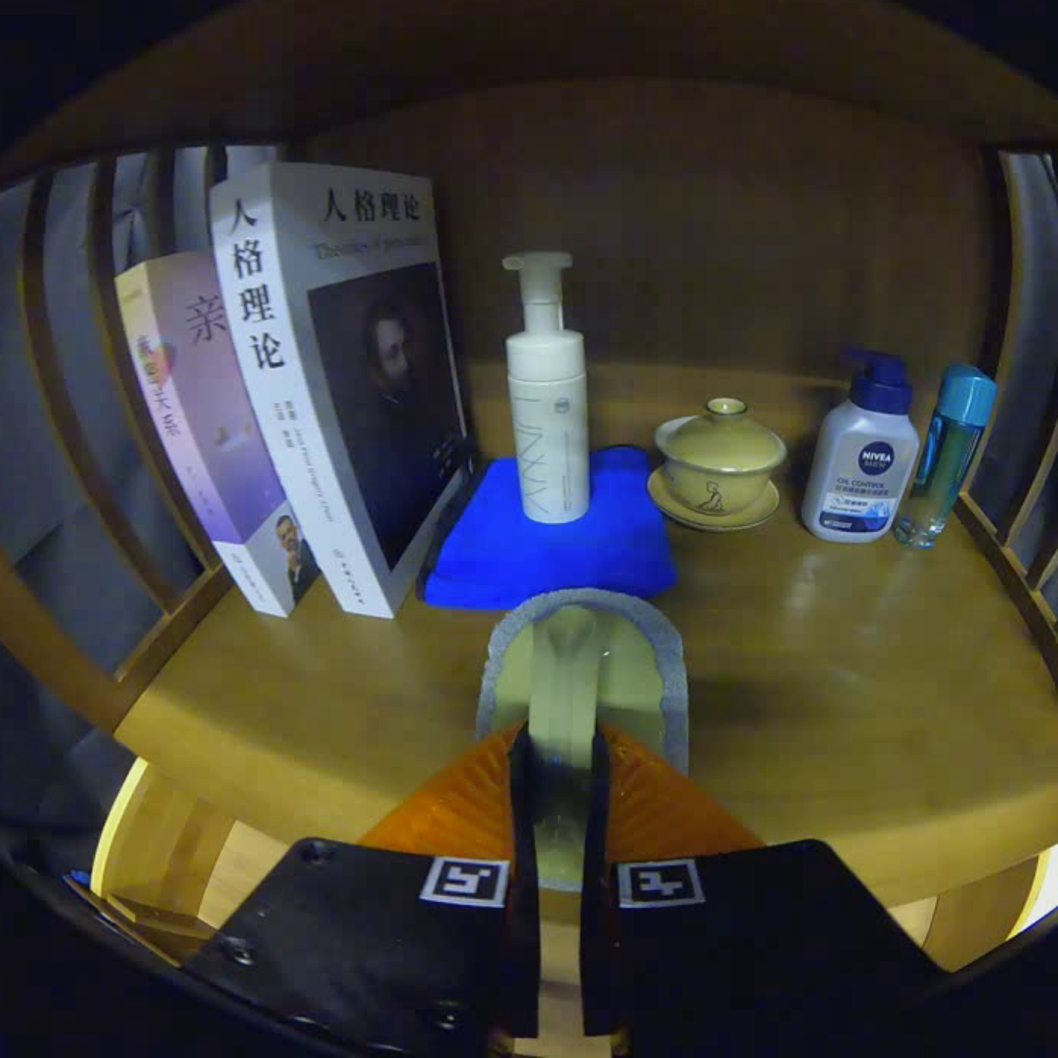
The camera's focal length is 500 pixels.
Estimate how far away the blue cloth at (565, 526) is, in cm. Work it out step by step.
Real span ≈ 12.4 cm
Endpoints: (447, 537), (663, 518)
Span in pixels = √((663 - 447)² + (537 - 518)²) = 217 px
Distance = focal length × real span / span in pixels = 500 × 12.4 / 217 = 28.6 cm
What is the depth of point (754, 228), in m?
0.24
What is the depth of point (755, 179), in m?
0.22
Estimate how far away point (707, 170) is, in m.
0.22
